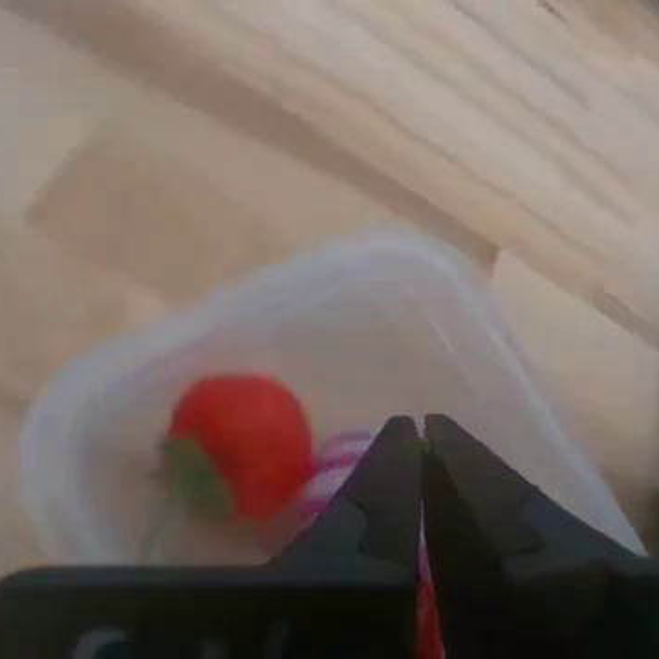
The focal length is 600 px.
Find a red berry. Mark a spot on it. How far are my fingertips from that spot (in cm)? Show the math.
Where the fingertips would meet: at (422, 434), depth ≈ 10.9 cm
Red berry: at (237, 412), depth ≈ 15.5 cm
Forward = object depth − fingertip depth = 15.5 − 10.9 = 4.6 cm
Right of the fingertips ≈ -4.4 cm
Down from the fingertips ≈ 0.2 cm
Distance = √(forward² + right² + down²) = √(4.6² + (-4.4)² + 0.2²) = 6.4 cm
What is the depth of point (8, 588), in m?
0.04
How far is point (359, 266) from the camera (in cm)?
22.4
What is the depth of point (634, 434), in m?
0.25
